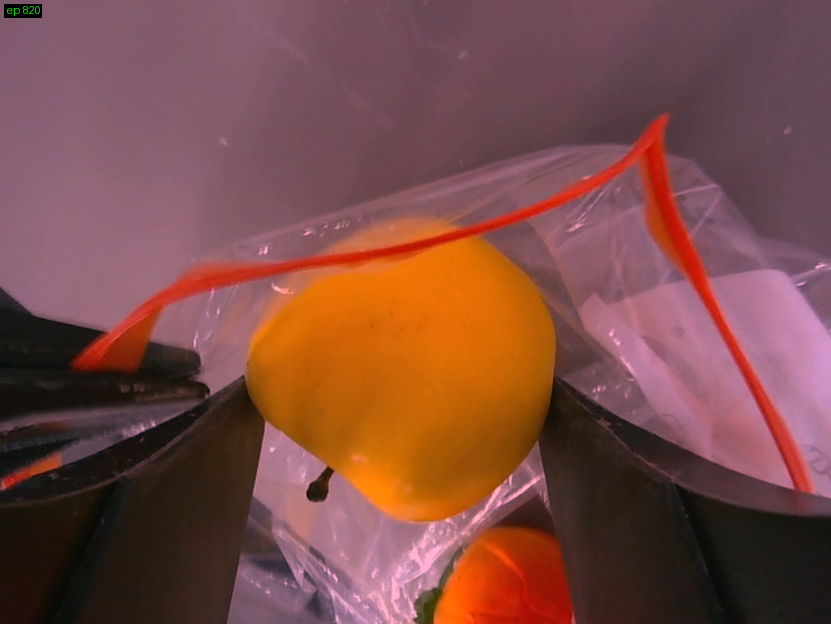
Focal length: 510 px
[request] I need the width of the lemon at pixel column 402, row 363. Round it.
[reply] 3 in
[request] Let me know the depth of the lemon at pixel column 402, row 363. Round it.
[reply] 4 in
